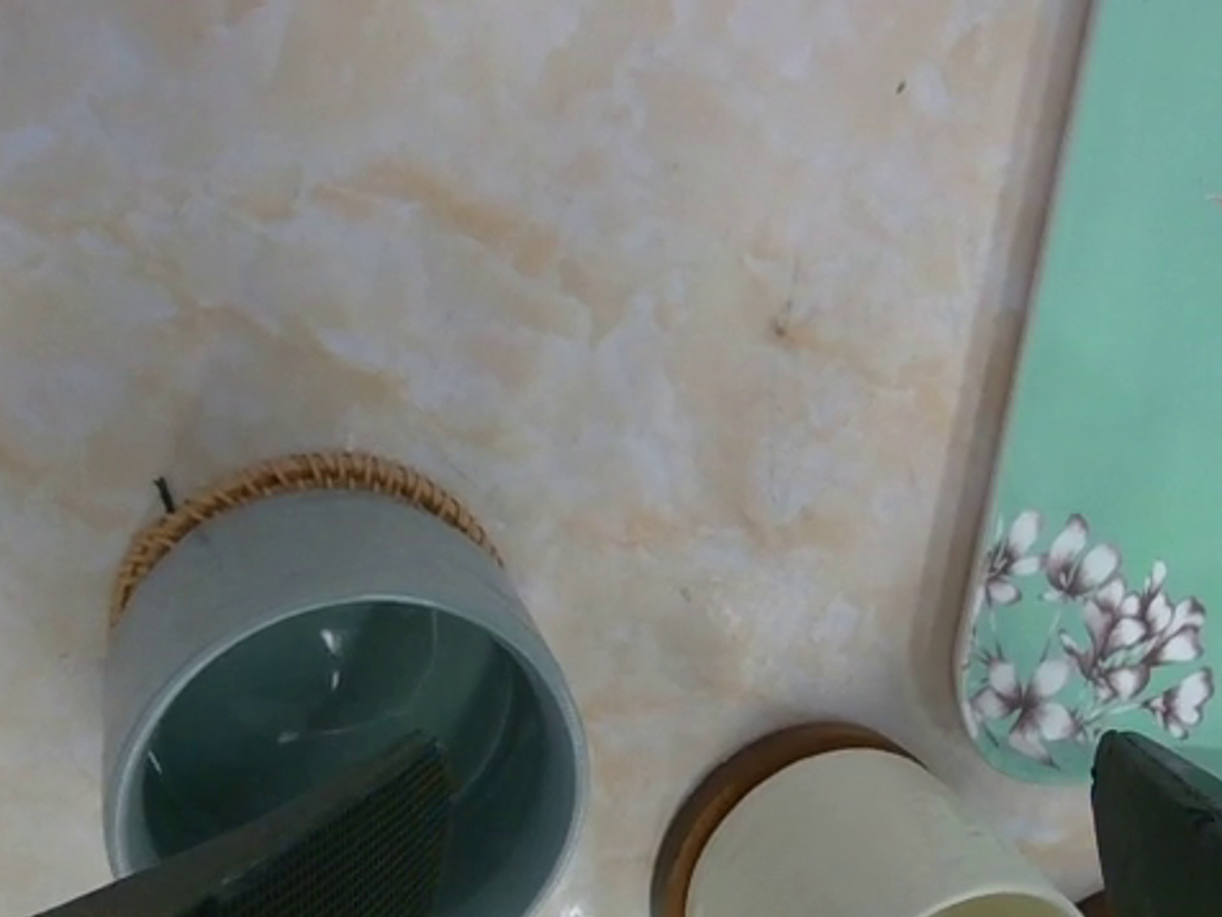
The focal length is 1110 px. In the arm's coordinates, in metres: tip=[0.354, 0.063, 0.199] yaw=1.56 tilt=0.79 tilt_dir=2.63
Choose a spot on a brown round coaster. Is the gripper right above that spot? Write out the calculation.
Brown round coaster: pixel (802, 743)
Going straight down, the gripper lands at: (511, 586)
Error right in the image ≈ 0.096 m
Error up in the image ≈ -0.061 m
Image right, in the arm's axes = (cos(yaw), sin(yaw)) = (cos(1.56), sin(1.56)) = (0.011, 1.000)
Image up, in the arm's axes = (-sin(yaw), cos(yaw)) = (-1.000, 0.011)
Move = error right × image right + error up × image up = 0.096 × (0.011, 1.000) + (-0.061) × (-1.000, 0.011) = (0.062, 0.095) m
New position = tip + move = (0.354, 0.063) + (0.062, 0.095) = (0.416, 0.158) m
Length of the move = √(0.062² + 0.095²) = 0.113 m
Lined up (within 0.02 m)? 0.113 ≥ 0.02, so no
